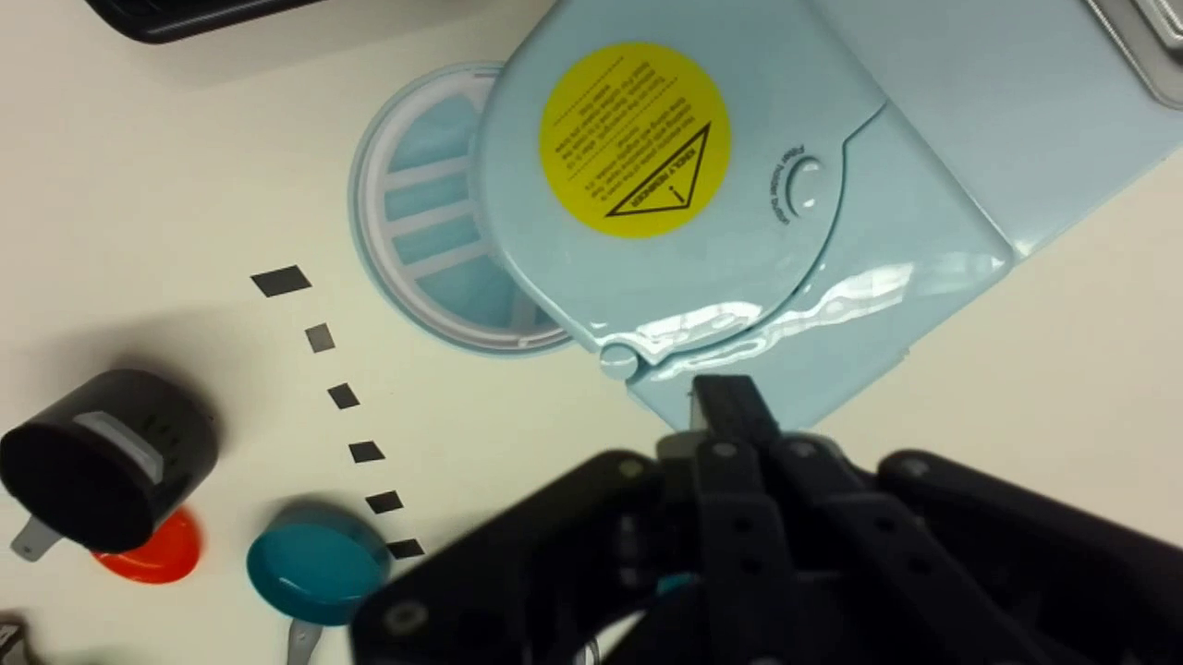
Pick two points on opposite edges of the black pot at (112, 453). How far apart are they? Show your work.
True size ≈ 10.4 cm
Edges: (55, 403), (173, 511)
Apparent size = √((173 − 55)² + (511 − 403)²) = 160 px
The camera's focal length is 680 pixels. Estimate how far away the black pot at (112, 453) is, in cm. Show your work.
Distance = focal length × true size / apparent size = 680 × 10.4 / 160 = 44.2 cm
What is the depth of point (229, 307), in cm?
49.6
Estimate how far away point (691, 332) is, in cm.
25.5
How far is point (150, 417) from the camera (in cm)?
47.0
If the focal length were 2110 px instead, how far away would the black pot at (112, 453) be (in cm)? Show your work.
Distance = focal length × true size / apparent size = 2110 × 10.4 / 160 = 137.2 cm
